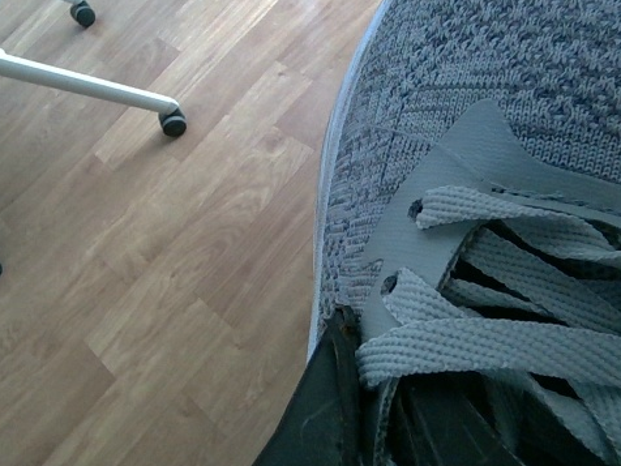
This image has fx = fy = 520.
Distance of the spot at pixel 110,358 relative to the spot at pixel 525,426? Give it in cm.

I'd say 84.4 cm.

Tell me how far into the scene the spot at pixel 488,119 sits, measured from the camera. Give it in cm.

Its depth is about 9.7 cm.

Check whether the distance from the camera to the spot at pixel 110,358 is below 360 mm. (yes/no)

no

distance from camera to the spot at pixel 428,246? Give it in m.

The depth is 0.086 m.

